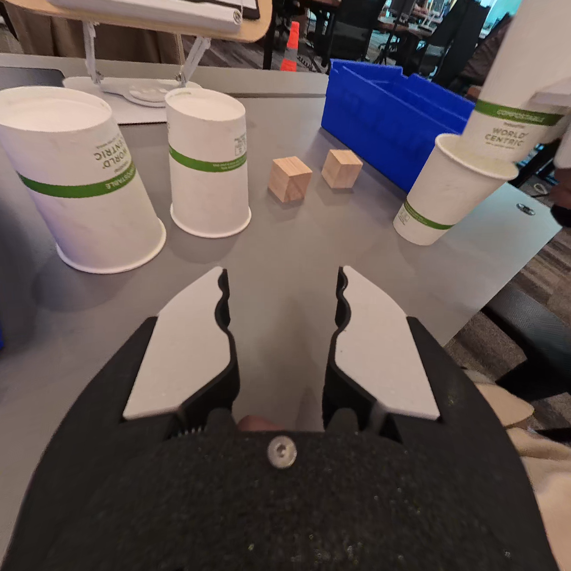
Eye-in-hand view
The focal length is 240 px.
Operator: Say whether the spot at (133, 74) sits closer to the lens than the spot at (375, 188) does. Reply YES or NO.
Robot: NO
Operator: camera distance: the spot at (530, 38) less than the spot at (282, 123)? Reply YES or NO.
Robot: YES
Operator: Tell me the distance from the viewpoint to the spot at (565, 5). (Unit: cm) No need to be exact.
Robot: Close to 16 cm.
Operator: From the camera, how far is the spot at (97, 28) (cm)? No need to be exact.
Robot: Close to 98 cm.
